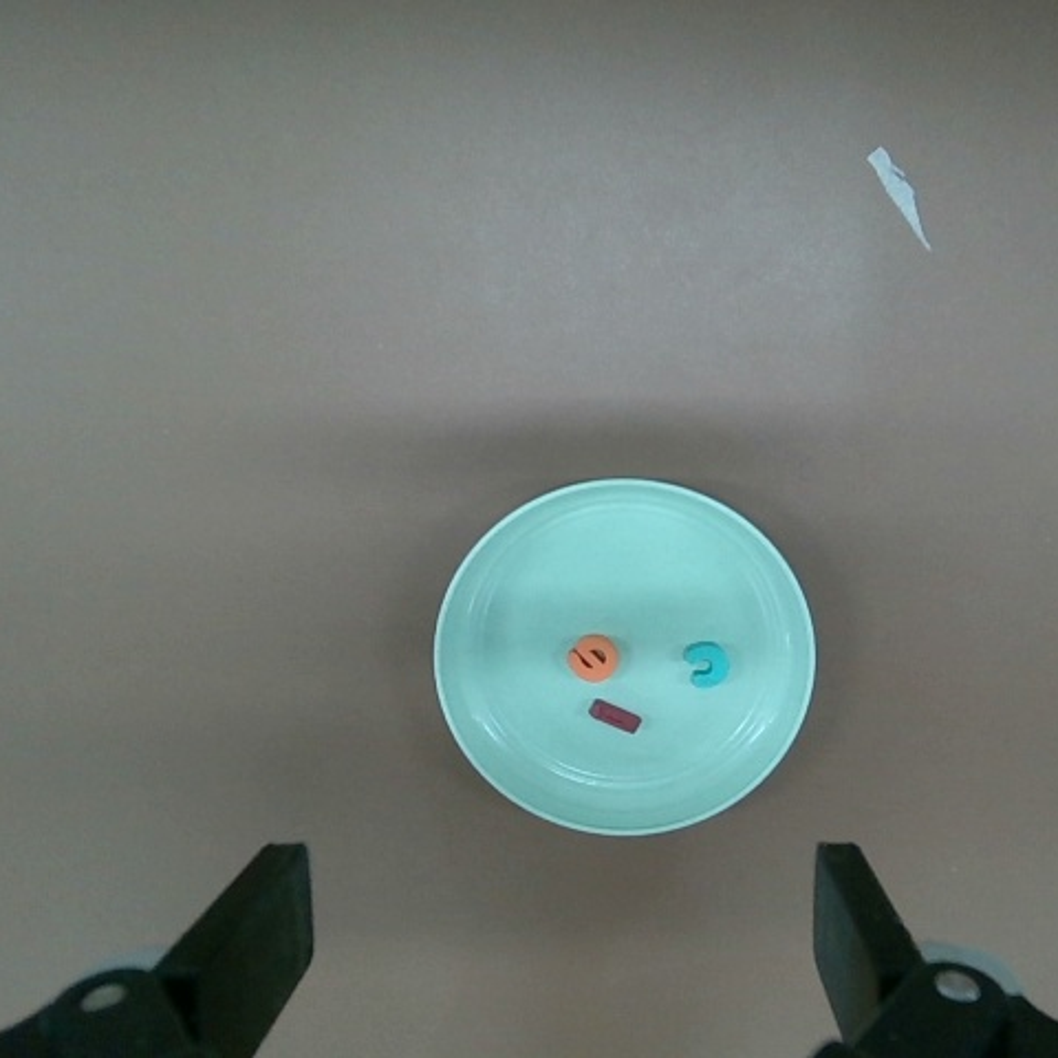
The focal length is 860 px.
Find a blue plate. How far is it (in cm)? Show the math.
Location: (640, 563)
Edges: (435, 657), (814, 657)
Apparent span = 814 - 435 = 379 px
Real span ≈ 19.7 cm
Distance from the camera = focal length · real span / apparent span = 860 · 19.7 / 379 = 44.7 cm
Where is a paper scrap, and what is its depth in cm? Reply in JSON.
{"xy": [893, 181], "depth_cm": 41.3}
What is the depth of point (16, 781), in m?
0.491
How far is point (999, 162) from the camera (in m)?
0.411
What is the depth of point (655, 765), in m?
0.480
